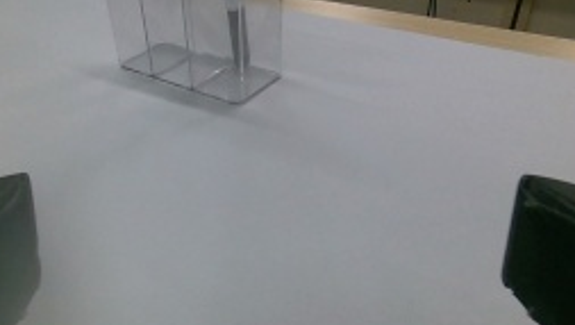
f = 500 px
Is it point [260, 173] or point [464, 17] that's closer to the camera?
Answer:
Point [260, 173]
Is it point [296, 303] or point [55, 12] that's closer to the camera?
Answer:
Point [296, 303]
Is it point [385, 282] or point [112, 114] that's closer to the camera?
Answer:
Point [385, 282]
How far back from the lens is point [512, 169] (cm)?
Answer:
28.6 cm
